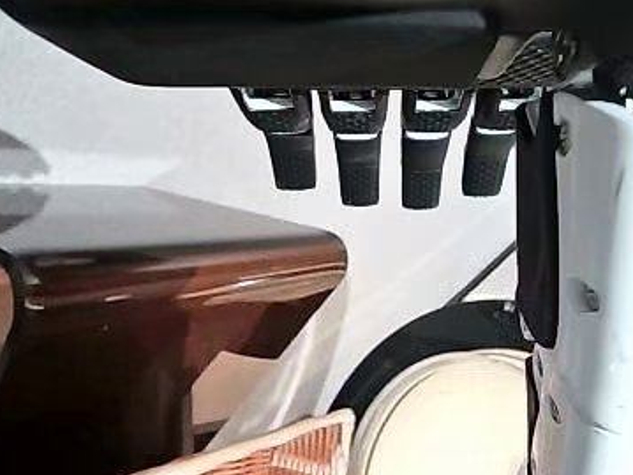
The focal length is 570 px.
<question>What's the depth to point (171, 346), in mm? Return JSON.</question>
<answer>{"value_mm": 460}</answer>
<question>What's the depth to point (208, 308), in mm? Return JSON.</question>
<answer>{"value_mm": 451}</answer>
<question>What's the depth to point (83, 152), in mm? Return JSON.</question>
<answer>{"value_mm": 722}</answer>
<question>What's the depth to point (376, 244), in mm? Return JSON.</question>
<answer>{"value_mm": 1111}</answer>
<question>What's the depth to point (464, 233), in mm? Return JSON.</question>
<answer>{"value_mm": 1335}</answer>
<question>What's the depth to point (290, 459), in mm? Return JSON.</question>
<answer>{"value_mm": 496}</answer>
